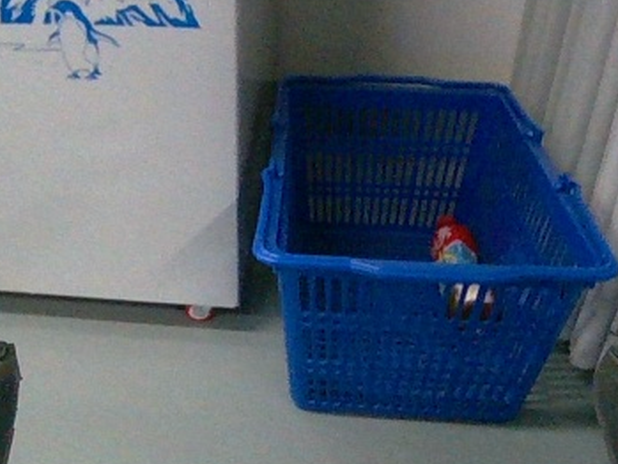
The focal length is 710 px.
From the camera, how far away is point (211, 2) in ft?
2.245

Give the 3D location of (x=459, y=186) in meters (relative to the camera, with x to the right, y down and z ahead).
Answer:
(0.227, -0.070, 1.101)

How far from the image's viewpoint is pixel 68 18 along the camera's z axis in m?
0.688

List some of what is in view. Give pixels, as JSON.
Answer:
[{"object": "blue crate", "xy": [349, 259]}, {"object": "drink", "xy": [454, 248]}]

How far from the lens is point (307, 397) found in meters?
0.814

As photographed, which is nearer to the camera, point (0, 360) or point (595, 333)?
point (0, 360)

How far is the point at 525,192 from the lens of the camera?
0.859 meters

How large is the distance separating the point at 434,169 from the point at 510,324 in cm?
40.0

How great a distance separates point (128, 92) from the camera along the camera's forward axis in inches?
28.78

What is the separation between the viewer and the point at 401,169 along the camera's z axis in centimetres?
108.6

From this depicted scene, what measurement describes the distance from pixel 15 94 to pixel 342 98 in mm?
476

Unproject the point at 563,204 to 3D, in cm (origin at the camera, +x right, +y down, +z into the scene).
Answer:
(26.3, -2.9, 75.7)

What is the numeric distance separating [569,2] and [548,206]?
1.129 feet

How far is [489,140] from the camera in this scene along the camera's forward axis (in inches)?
39.09

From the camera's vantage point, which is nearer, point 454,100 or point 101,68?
point 101,68

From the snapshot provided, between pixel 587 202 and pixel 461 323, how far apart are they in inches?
10.49

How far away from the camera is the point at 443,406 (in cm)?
81.7

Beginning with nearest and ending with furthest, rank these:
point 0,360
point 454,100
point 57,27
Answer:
point 0,360 < point 57,27 < point 454,100
